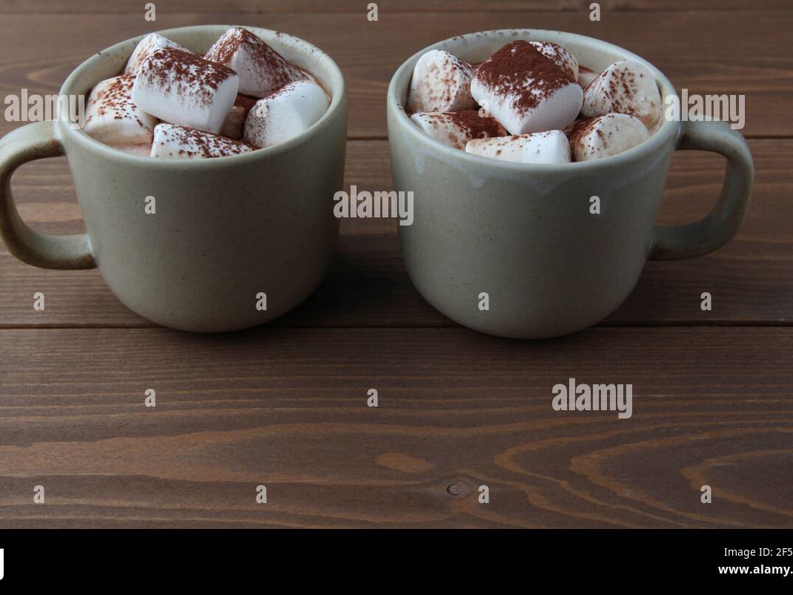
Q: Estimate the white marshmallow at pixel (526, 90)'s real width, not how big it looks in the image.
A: roughly 2.6 centimeters
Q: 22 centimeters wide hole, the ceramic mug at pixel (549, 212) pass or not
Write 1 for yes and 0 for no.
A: 1
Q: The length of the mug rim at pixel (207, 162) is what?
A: roughly 8.9 centimeters
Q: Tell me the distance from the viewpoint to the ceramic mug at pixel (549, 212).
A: roughly 47.1 centimeters
